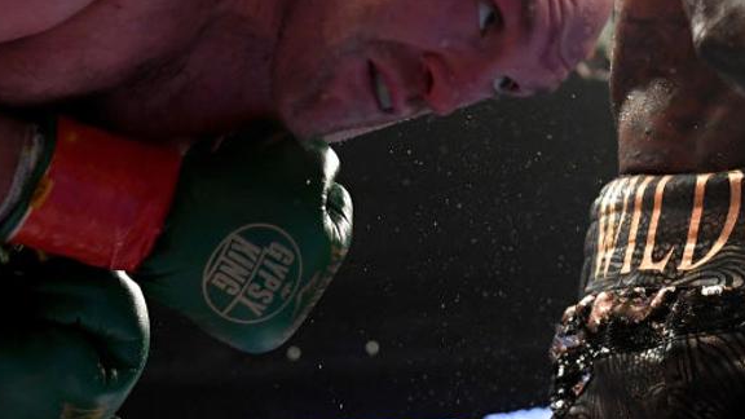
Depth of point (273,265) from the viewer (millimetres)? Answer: 1795 millimetres
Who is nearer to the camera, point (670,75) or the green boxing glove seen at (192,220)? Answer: The green boxing glove seen at (192,220)
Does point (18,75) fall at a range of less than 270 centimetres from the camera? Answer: Yes
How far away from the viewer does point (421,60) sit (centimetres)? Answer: 173.0 centimetres
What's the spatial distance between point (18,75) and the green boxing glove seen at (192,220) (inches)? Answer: 7.0 inches
